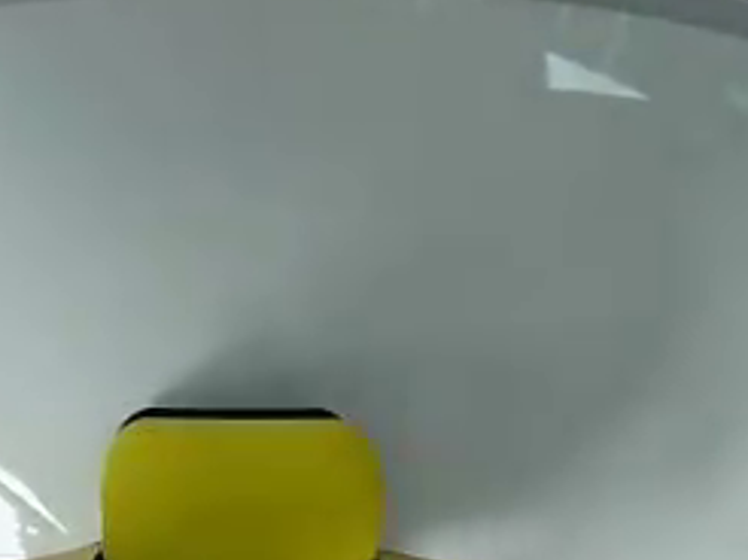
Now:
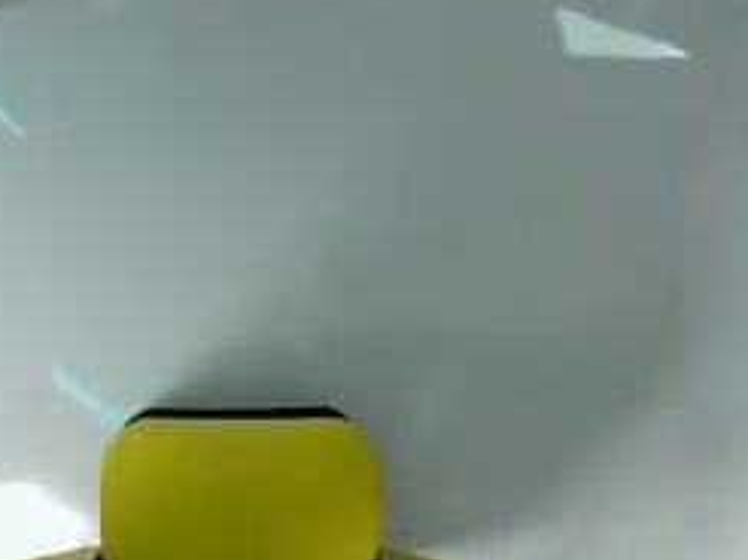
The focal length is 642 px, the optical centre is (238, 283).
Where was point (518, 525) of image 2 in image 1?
out of view
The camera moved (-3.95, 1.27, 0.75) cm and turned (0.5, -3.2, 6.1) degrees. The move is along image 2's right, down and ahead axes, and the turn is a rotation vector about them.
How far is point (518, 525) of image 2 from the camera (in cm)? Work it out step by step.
Match in image 1: out of view, so can't triangulate
Depth ≈ 12.7 cm
